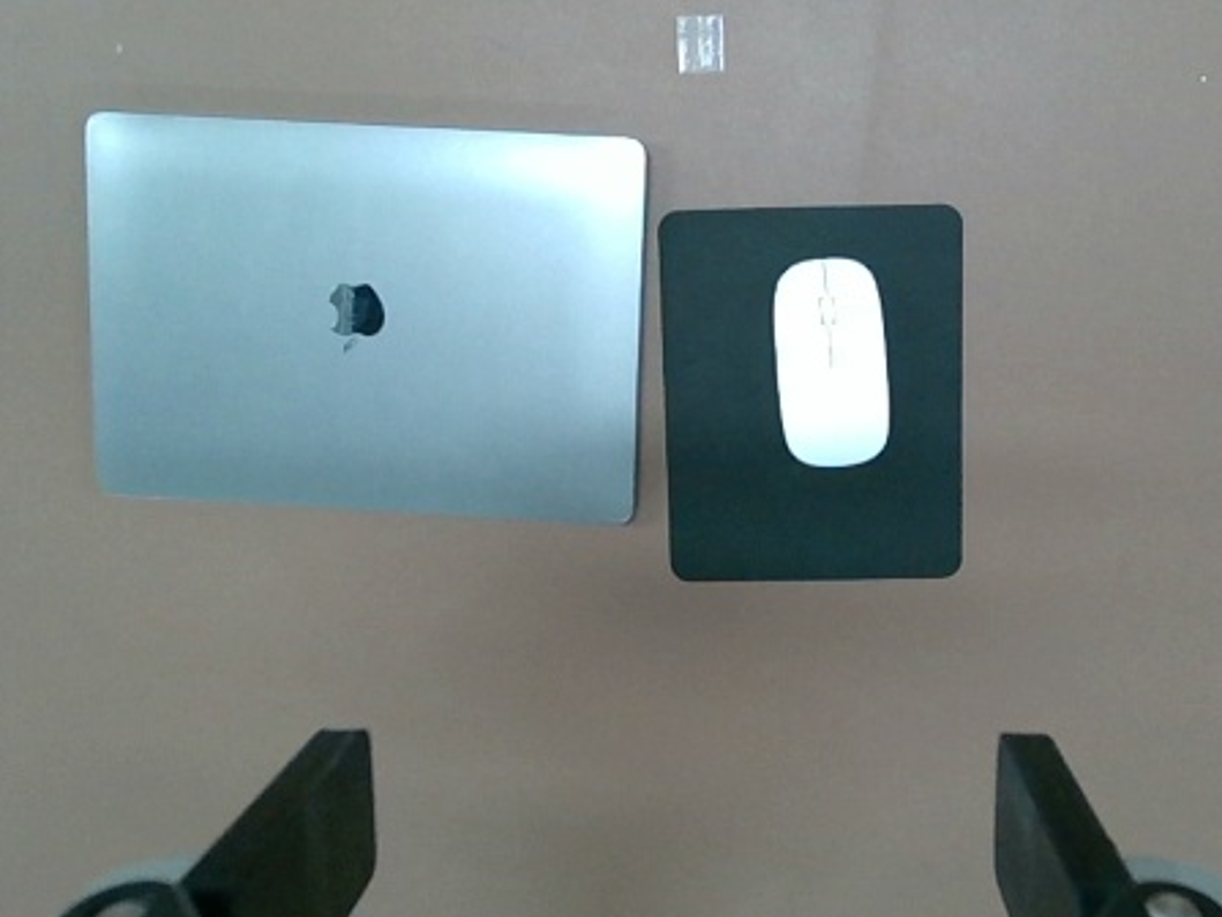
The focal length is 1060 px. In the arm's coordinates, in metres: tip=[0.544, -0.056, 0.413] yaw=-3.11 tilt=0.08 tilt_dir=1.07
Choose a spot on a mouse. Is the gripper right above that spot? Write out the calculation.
Mouse: at (833, 375)
Where the gripper would land: (766, 350)
Gap right in the image: about 0.037 m
Gap up in the image: about -0.014 m
Image right, in the arm's axes = (cos(yaw), sin(yaw)) = (cos(-3.11), sin(-3.11)) = (-1.000, -0.032)
Image up, in the arm's axes = (-sin(yaw), cos(yaw)) = (0.032, -1.000)
Move = gap right * image right + gap up * image up = 0.037 * (-1.000, -0.032) + (-0.014) * (0.032, -1.000) = (-0.037, 0.013) m
Target = tip + move = (0.544, -0.056) + (-0.037, 0.013) = (0.507, -0.043) m
Distance to move = sqrt((-0.037)^2 + 0.013^2) = 0.039 m
Lined up (within 0.02 m)? 0.039 >= 0.02, so no
